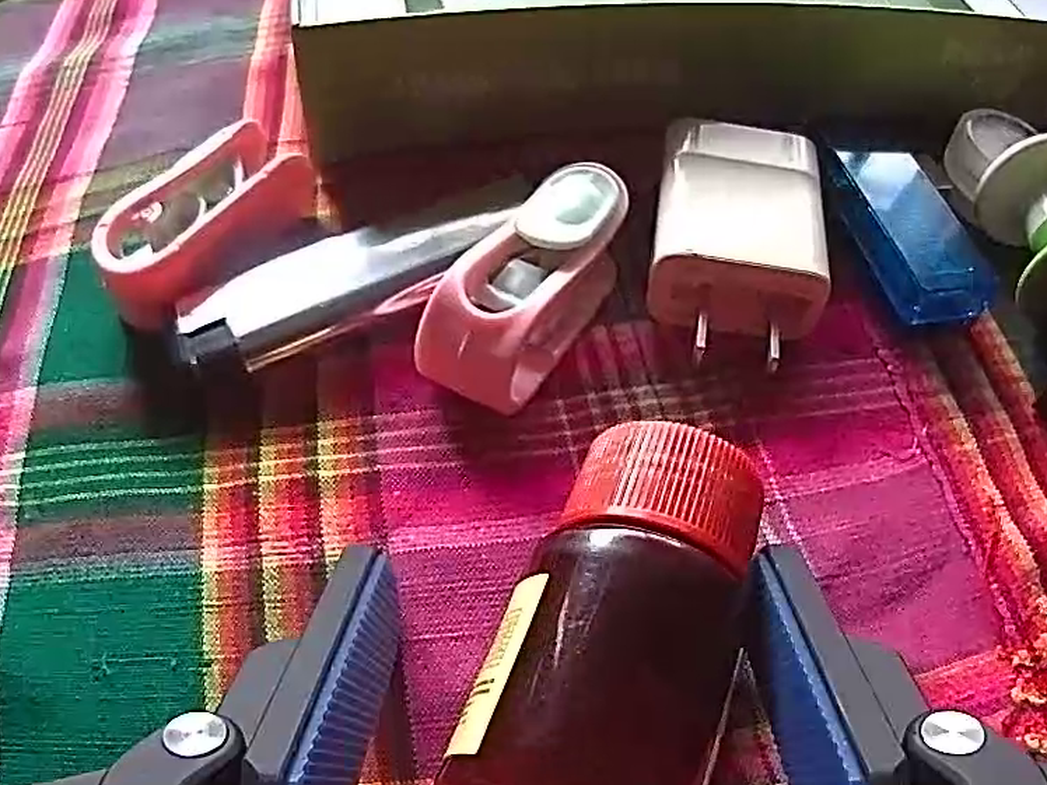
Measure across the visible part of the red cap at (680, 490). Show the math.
True span ≈ 2.5 cm
Opposite edges: (582, 464), (761, 513)
Apparent span = √((761 - 582)² + (513 - 464)²) = 186 px
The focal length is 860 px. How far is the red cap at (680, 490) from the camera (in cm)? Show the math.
Distance = focal length · true span / apparent span = 860 · 2.5 / 186 = 11.6 cm
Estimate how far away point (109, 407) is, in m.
0.144
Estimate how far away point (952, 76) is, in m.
0.202
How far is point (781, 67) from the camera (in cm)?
19.0
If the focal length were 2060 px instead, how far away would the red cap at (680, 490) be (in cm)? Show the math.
Distance = focal length · true span / apparent span = 2060 · 2.5 / 186 = 27.7 cm
